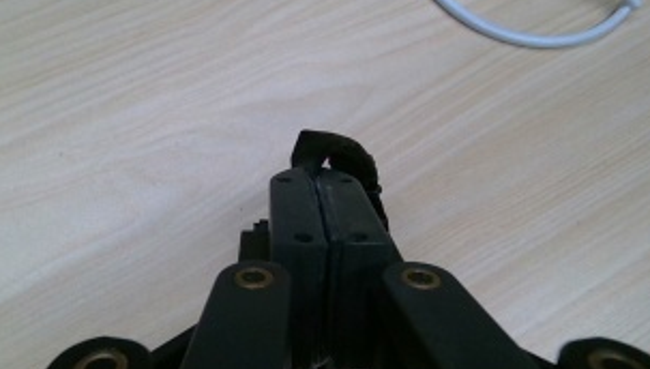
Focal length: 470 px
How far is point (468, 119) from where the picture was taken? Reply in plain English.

That's 237mm.

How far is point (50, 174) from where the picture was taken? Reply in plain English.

That's 196mm.

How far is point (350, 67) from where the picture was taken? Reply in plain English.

That's 237mm.

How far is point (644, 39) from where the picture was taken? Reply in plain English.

That's 271mm.

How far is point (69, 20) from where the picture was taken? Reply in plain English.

That's 223mm.

